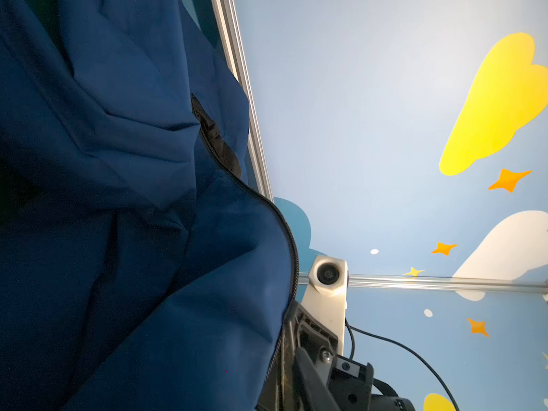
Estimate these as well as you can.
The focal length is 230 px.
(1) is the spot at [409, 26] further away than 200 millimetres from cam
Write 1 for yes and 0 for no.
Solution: 1
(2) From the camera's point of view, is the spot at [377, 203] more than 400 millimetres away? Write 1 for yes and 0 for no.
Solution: 1
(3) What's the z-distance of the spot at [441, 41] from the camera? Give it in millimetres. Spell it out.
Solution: Four hundred nineteen millimetres
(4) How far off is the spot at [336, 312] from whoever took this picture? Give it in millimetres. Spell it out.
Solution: Two hundred two millimetres
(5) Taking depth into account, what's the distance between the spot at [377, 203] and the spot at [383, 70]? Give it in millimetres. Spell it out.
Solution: Three hundred twenty-five millimetres
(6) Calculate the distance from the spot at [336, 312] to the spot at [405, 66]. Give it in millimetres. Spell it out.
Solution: Four hundred thirty-two millimetres
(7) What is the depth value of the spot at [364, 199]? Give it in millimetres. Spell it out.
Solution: Six hundred sixty-six millimetres
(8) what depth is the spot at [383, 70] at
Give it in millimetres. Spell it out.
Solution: Four hundred fifty-three millimetres
